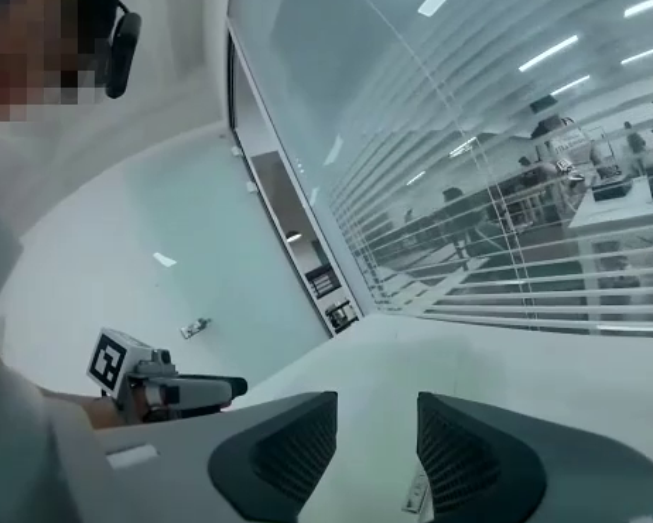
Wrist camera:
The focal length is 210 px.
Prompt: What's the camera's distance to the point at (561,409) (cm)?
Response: about 8.4 centimetres

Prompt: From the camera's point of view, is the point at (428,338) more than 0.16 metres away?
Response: yes

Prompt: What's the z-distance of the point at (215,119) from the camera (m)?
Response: about 1.596 metres

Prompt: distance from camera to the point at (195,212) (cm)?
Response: about 144.6 centimetres

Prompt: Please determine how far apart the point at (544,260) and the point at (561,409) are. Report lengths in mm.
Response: about 172 millimetres

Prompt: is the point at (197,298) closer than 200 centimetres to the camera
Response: yes

